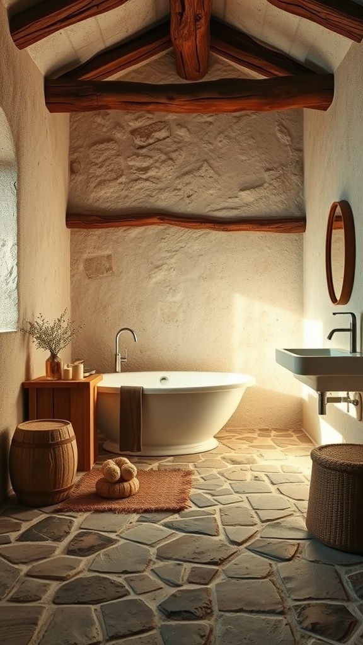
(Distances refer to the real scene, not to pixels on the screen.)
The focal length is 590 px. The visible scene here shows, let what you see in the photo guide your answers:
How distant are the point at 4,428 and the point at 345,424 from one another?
2060mm

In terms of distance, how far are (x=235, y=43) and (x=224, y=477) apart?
3.48 meters

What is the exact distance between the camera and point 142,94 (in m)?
4.19

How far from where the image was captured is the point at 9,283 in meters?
3.60

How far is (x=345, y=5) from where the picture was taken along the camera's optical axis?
3.38 m

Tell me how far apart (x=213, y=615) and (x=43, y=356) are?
8.37 feet

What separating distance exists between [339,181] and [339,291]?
728 millimetres

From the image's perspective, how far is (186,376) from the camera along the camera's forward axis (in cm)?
498

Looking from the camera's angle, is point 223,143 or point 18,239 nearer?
point 18,239

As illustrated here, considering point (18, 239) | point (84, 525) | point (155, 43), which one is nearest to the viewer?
point (84, 525)

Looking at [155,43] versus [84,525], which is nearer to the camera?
[84,525]

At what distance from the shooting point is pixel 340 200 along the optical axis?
388cm

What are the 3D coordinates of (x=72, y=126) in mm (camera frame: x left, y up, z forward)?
(953, 1715, 5211)

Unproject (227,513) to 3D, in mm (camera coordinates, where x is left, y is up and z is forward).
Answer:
(-238, -997, 3100)

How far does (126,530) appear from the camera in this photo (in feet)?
9.47

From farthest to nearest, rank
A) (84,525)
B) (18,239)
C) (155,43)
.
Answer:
(155,43) > (18,239) > (84,525)

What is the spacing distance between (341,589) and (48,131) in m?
3.61

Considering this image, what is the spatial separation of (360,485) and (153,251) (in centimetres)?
315

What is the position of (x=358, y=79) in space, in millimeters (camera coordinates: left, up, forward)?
(-1041, 1435, 3502)

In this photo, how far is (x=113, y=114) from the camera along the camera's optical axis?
524 cm

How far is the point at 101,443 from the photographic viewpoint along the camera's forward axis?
185 inches

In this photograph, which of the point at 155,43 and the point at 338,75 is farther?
the point at 155,43

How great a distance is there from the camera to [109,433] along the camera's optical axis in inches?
173
